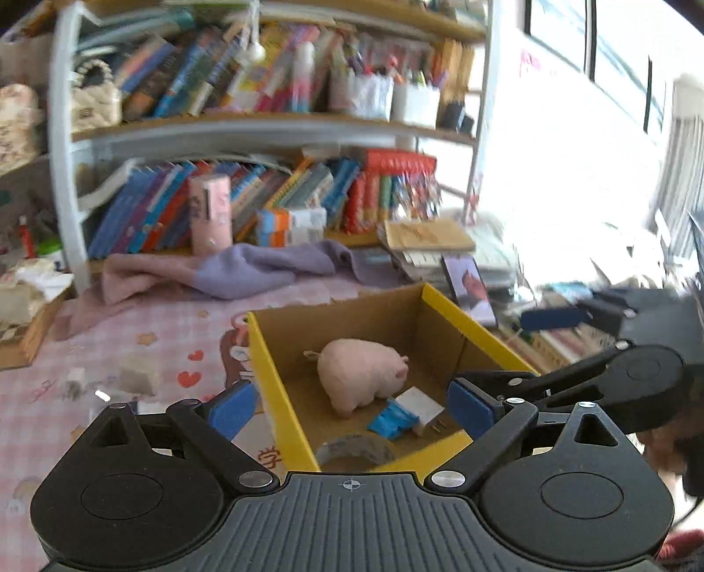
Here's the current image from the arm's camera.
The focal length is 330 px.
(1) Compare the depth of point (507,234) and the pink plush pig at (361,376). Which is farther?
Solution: point (507,234)
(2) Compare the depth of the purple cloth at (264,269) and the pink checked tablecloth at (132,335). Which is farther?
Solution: purple cloth
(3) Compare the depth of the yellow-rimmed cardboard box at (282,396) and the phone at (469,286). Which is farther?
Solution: phone
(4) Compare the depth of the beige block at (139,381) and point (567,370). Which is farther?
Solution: beige block at (139,381)
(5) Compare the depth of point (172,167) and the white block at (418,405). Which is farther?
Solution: point (172,167)
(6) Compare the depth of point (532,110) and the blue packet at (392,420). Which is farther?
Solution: point (532,110)
